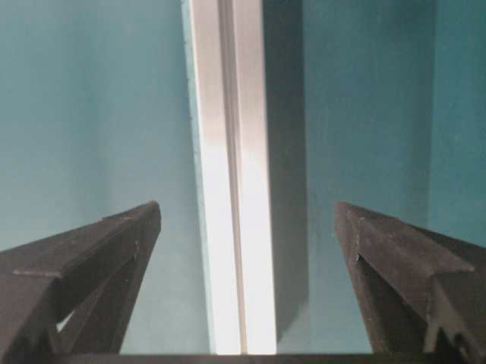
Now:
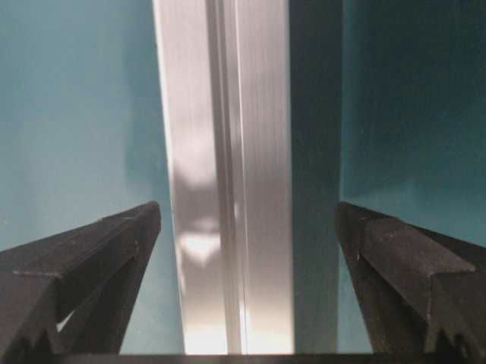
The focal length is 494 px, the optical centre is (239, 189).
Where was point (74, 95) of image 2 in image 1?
[132, 106]
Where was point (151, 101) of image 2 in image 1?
[181, 110]
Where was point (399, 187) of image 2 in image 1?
[342, 165]
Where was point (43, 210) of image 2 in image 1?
[109, 182]
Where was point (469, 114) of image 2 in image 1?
[384, 116]
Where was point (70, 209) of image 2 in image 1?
[126, 181]
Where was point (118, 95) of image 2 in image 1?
[160, 106]
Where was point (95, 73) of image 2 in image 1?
[146, 92]
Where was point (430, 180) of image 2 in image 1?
[361, 159]
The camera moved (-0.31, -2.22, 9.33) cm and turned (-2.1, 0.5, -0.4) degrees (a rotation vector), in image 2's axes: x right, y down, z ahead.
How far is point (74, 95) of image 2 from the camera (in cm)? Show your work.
Same point in image 1: (132, 106)
Lens distortion: small
Corrected for the turn = (132, 106) rotated by (2.1, -0.5, 0.4) degrees = (127, 86)
Disparity in x = 127 - 74 = 53 px
Pixels from centre = 127 - 239 = -112 px
Depth = (focal length × move right - pixels from centre × move ahead) / disparity = (494 × (-0.31) - (-112) × 9.33) / 53 = (-153.14 - (-1044.96)) / 53 = 891.82 / 53 = 16.8 cm
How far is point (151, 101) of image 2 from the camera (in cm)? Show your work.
Same point in image 1: (181, 110)
Lens distortion: small
Corrected for the turn = (181, 110) rotated by (2.1, -0.5, 0.4) degrees = (177, 91)
Disparity in x = 177 - 151 = 26 px
Pixels from centre = 177 - 239 = -62 px
Depth = (focal length × move right - pixels from centre × move ahead) / disparity = (494 × (-0.31) - (-62) × 9.33) / 26 = (-153.14 - (-578.46)) / 26 = 425.32 / 26 = 16.4 cm
